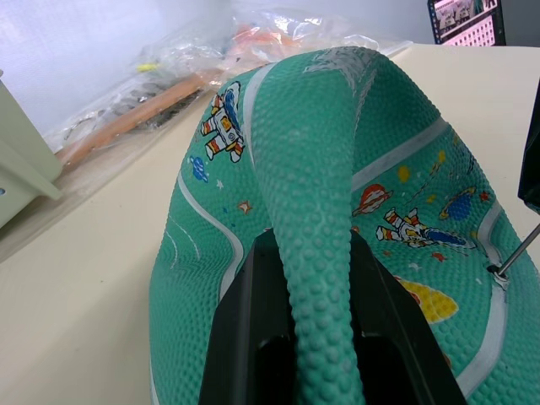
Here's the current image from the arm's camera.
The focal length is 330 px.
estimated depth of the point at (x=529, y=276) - 11 cm
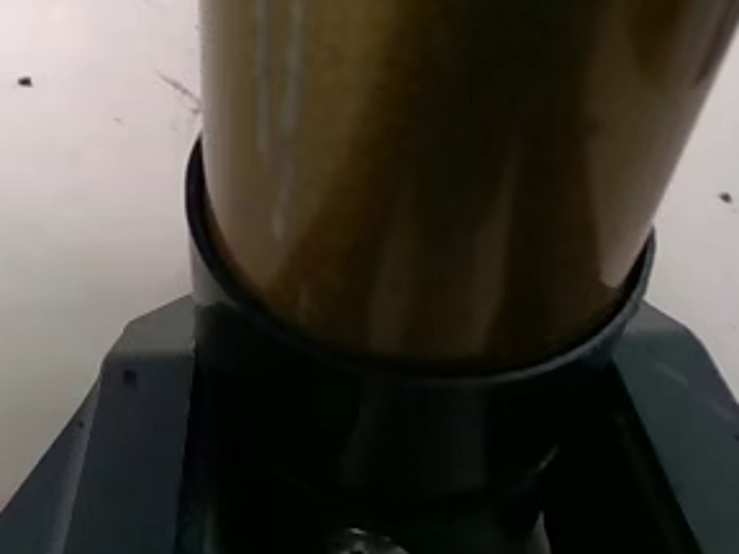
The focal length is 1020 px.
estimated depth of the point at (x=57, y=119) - 13 cm
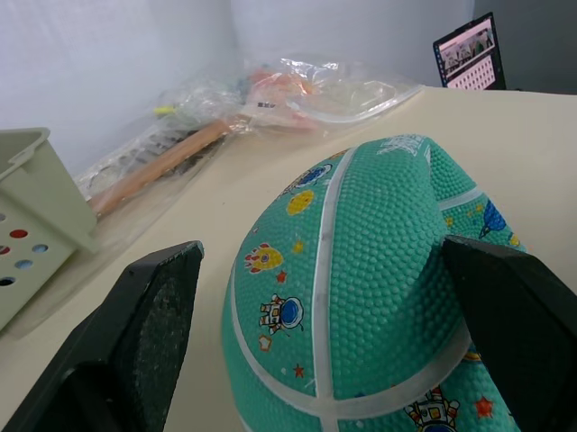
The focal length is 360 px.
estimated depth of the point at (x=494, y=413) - 8 cm
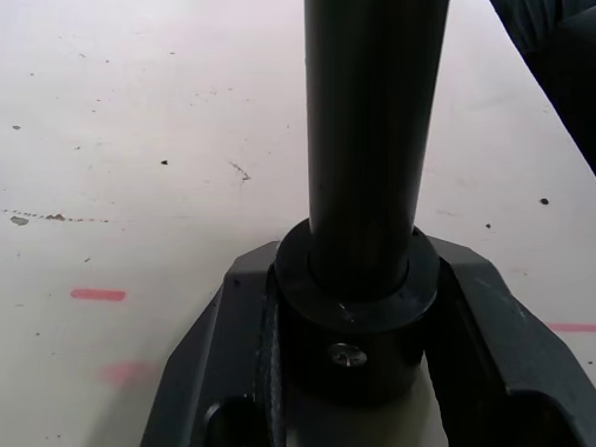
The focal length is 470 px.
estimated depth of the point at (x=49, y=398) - 9 cm
